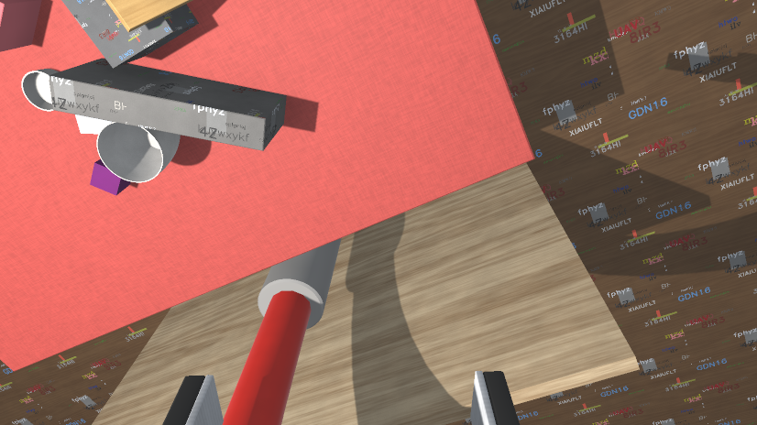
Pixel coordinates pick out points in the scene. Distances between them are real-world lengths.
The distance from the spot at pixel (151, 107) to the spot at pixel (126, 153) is 4.3 inches.
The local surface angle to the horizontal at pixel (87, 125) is 0°.
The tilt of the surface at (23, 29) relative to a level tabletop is 90°.
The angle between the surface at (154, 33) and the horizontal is 0°.
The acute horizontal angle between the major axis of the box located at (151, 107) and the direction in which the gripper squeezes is 11°.
